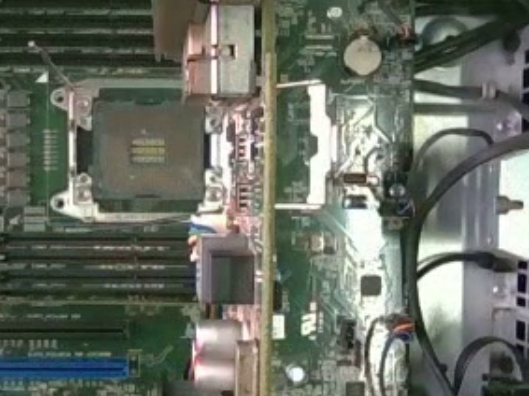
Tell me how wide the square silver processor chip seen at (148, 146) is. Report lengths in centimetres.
5.9
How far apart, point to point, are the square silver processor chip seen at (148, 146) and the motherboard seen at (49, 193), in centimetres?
5.8
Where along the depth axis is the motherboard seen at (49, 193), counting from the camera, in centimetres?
39.1
